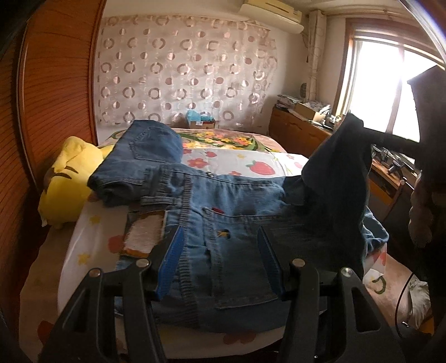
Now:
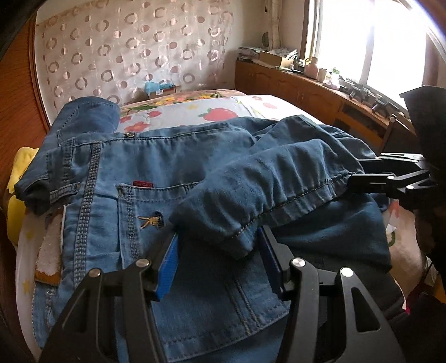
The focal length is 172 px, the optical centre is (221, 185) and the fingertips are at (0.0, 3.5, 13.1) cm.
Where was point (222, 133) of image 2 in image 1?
[268, 188]
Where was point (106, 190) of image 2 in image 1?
[196, 208]
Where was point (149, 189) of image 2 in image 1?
[221, 214]
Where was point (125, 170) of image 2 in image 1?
[206, 199]
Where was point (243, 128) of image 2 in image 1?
[280, 186]
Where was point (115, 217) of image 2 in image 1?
[201, 226]
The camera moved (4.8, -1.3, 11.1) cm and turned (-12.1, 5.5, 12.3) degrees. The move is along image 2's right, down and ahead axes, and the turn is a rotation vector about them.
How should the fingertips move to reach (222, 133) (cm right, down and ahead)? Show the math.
Same point in image 1: (268, 188)
Lens distortion: too large to triangulate
Estimated depth ≈ 20.8 cm
Right of the camera ≈ 0.2 cm
Down from the camera ≈ -6.5 cm
From the fingertips = (right, down, depth) - fingertips = (0.2, -6.5, 20.8) - (0.0, 3.5, 13.1) = (0.2, -10.0, 7.7) cm
Between the fingers? no
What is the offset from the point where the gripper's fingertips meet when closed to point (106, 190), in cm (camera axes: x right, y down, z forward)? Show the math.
Same point in image 1: (196, 208)
Lens distortion: too large to triangulate
Estimated depth ≈ 13.0 cm
Right of the camera ≈ -10.5 cm
Down from the camera ≈ 0.4 cm
From the fingertips = (right, down, depth) - fingertips = (-10.5, 0.4, 13.0) - (0.0, 3.5, 13.1) = (-10.5, -3.1, -0.1) cm
Between the fingers? no
